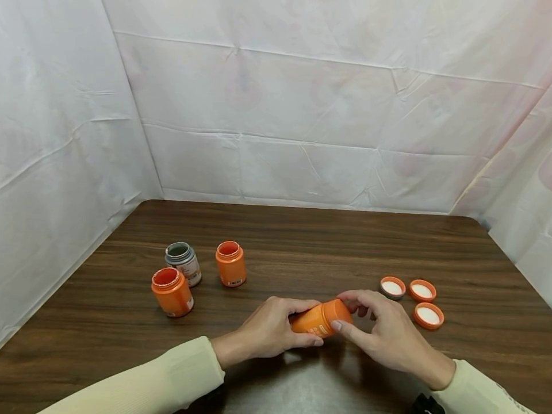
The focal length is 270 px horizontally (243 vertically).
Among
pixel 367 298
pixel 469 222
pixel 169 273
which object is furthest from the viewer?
pixel 469 222

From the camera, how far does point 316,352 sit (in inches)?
17.64

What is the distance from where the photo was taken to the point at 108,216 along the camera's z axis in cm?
70.2

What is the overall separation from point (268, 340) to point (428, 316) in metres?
0.31

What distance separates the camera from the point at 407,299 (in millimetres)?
529

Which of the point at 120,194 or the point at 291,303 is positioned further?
the point at 120,194

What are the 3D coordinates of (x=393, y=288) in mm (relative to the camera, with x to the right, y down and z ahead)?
(241, 187, 532)

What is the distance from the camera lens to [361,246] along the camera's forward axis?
0.65 meters

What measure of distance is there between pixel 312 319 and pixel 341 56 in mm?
549

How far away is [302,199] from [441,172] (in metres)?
0.38

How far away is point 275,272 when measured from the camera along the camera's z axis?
0.59 m

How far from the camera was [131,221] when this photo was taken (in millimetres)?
757

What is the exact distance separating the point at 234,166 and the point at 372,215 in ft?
1.39

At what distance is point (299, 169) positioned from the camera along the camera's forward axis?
0.72 metres

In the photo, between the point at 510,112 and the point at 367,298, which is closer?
the point at 367,298

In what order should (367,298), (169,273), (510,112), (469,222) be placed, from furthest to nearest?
(469,222), (510,112), (169,273), (367,298)

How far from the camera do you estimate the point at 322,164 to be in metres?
0.70

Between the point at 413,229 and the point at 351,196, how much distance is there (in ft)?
0.64

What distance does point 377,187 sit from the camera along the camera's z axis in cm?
71.9

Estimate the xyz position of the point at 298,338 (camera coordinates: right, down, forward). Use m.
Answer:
(0.033, 0.215, 0.395)

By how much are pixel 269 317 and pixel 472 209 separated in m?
0.68

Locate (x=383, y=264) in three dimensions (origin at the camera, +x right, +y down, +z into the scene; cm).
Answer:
(25.0, 14.8, 60.1)

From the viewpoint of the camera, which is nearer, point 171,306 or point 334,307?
point 334,307
